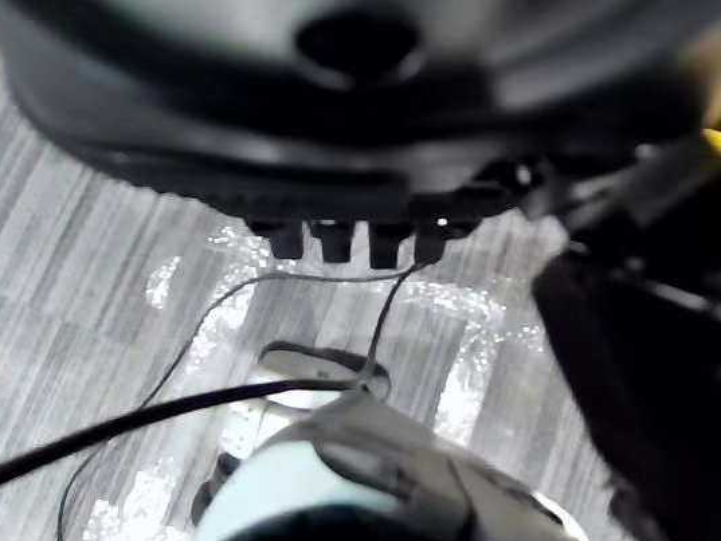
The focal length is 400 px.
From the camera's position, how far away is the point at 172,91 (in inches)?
2.00

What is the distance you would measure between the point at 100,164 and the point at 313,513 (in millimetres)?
100

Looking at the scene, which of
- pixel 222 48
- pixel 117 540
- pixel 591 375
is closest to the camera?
pixel 222 48

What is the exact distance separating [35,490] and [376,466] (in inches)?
30.58

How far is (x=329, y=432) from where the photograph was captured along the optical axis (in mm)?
140

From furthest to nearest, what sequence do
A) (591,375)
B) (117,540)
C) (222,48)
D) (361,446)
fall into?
(117,540)
(361,446)
(591,375)
(222,48)

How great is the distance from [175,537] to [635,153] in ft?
2.517

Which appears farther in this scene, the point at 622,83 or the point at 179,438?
the point at 179,438

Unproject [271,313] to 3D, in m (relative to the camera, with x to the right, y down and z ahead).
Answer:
(-0.148, 0.072, 0.669)

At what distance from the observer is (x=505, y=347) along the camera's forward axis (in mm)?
631

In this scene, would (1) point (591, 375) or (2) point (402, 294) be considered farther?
(2) point (402, 294)

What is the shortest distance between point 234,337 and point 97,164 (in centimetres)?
64.1

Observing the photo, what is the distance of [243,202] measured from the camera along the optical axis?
0.076m

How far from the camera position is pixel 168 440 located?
0.617 metres

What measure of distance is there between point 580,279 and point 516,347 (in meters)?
0.604

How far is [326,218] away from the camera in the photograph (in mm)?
84

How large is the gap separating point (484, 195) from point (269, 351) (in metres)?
0.627

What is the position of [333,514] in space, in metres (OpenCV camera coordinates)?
(-0.007, 0.067, 0.110)

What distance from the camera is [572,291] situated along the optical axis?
75mm

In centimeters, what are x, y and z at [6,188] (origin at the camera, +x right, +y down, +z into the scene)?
(-62.5, -14.4, 70.1)

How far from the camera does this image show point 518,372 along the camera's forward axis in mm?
630

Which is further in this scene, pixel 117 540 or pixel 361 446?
pixel 117 540

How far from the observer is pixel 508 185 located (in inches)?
2.93
